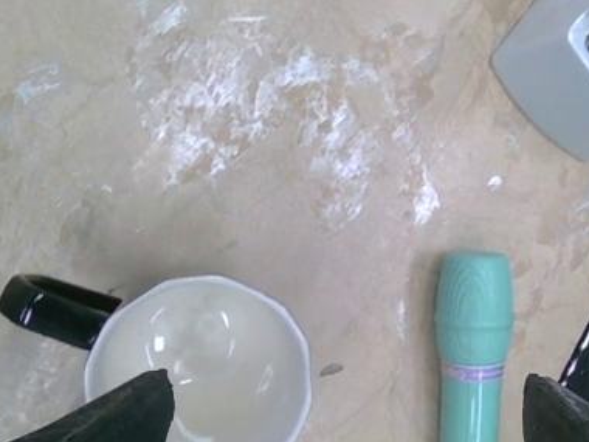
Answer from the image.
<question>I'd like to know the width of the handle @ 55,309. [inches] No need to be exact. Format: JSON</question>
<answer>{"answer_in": 1}</answer>
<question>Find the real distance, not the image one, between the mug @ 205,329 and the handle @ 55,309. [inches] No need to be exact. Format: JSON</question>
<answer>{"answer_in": 2}</answer>
